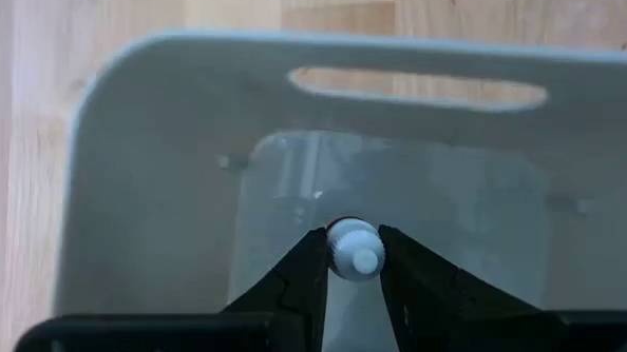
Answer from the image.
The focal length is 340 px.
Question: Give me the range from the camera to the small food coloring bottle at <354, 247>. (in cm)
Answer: 9.0cm

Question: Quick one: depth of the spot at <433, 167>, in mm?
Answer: 128mm

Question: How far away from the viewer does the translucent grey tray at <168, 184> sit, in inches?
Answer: 4.0in

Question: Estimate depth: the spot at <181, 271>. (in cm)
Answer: 11.5cm

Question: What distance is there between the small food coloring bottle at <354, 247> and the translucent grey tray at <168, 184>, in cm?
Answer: 5.8cm

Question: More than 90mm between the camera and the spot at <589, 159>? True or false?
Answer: True

